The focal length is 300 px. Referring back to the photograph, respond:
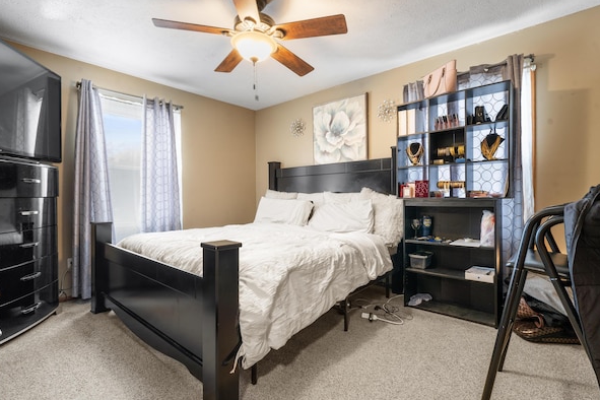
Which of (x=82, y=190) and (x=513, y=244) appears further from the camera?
(x=82, y=190)

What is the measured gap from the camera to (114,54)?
3046 millimetres

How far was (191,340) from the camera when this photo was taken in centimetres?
163

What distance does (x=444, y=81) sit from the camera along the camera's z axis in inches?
103

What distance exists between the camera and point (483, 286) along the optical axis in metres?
2.64

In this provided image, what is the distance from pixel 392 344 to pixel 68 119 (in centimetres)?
369

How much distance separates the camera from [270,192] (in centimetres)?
427

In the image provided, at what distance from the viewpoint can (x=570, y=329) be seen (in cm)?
206

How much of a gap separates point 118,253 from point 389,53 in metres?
3.09

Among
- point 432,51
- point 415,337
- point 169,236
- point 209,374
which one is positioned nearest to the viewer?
point 209,374

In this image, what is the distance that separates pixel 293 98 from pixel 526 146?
294cm

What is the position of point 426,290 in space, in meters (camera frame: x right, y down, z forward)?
(1.28, 0.92, 3.00)

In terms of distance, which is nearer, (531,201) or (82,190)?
(531,201)

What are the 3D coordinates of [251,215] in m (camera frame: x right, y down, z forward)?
(-0.80, 0.26, 4.91)

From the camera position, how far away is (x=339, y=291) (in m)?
2.10

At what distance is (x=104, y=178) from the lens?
10.4 feet

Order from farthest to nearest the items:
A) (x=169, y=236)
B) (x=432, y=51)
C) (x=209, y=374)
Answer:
(x=432, y=51), (x=169, y=236), (x=209, y=374)

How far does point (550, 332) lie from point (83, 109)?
177 inches

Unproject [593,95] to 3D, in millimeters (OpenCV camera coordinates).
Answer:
(2270, -804, 2311)

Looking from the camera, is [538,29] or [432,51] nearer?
[538,29]

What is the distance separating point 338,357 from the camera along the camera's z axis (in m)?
1.91

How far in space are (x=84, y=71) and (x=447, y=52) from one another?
12.3ft

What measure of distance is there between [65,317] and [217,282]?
2.19 metres
